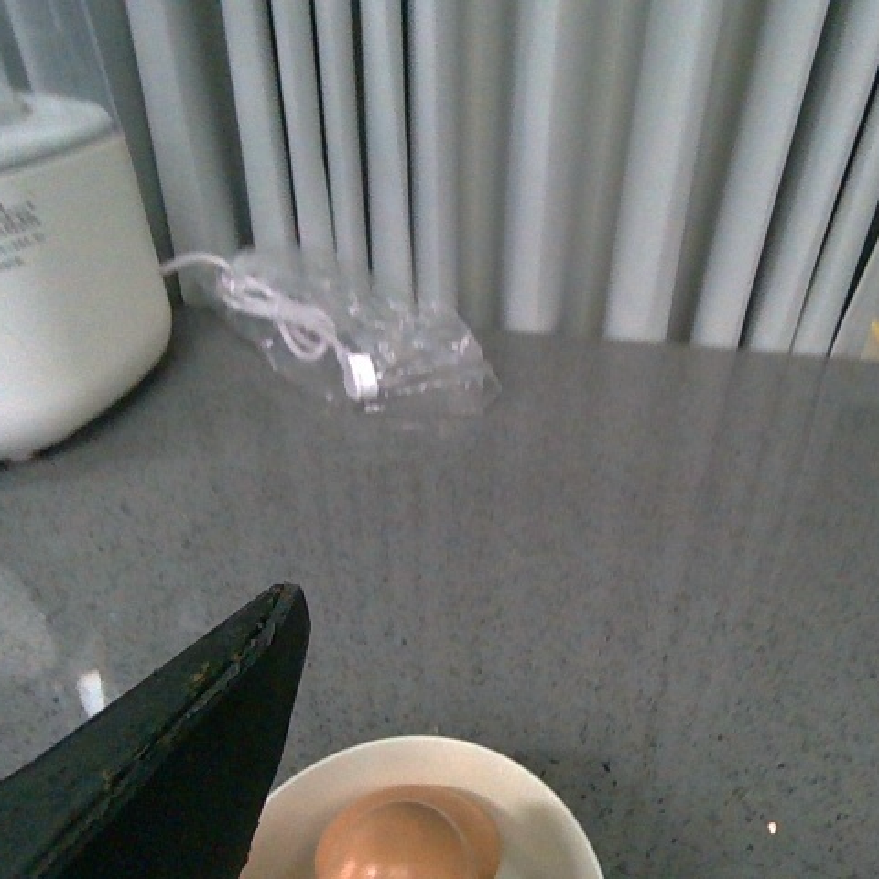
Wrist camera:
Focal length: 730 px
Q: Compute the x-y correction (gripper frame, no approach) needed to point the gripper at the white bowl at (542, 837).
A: left: 0.2 inches, down: 5.2 inches
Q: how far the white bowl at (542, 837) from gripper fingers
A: 5.5 inches
